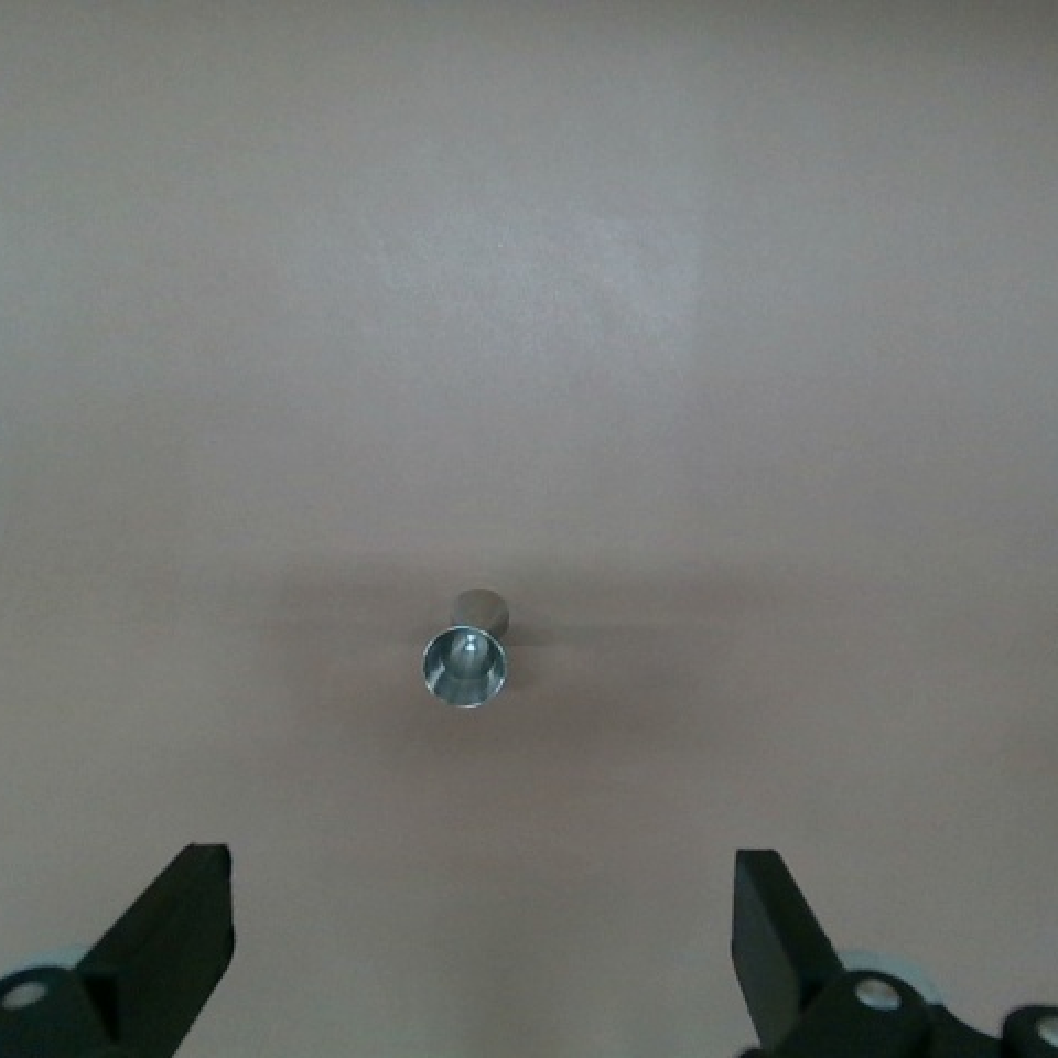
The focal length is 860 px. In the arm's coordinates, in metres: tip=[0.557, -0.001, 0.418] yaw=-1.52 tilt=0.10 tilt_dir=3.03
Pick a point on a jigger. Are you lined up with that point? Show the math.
Jigger: pixel (468, 666)
Going straight down, the gripper lands at: (535, 512)
Gap right in the picture: about -0.039 m
Gap up in the picture: about -0.075 m
Picture right, in the arm's axes = (cos(yaw), sin(yaw)) = (cos(-1.52), sin(-1.52)) = (0.051, -0.999)
Picture up, in the arm's axes = (-sin(yaw), cos(yaw)) = (0.999, 0.051)
Move = gap right * picture right + gap up * picture up = -0.039 * (0.051, -0.999) + (-0.075) * (0.999, 0.051) = (-0.077, 0.035) m
New position = tip + move = (0.557, -0.001) + (-0.077, 0.035) = (0.480, 0.034) m
Distance to move = sqrt((-0.077)^2 + 0.035^2) = 0.085 m
Lined up (within 0.02 m)? 0.085 >= 0.02, so no
